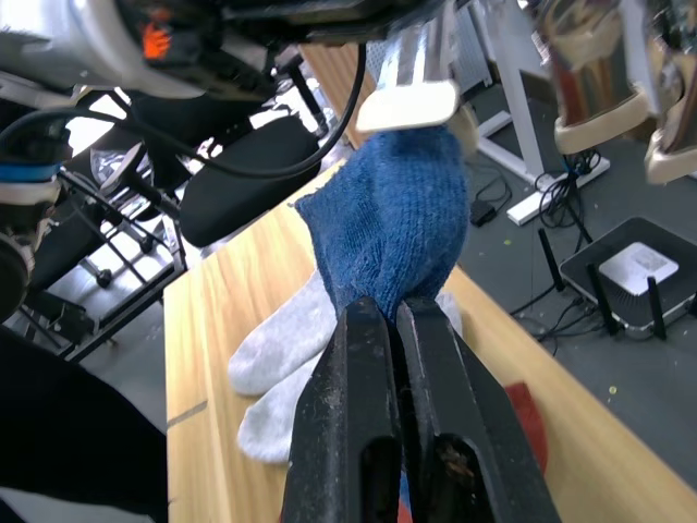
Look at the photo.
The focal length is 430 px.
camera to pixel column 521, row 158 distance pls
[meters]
I'd say 1.344 m.
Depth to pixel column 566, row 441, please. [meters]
It's 0.223 m away.
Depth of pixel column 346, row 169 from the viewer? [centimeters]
Maybe 12.3 cm.
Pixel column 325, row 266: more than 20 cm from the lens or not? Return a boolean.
False
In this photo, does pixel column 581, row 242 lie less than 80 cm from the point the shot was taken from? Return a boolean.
False
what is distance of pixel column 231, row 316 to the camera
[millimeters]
Looks like 463 mm.
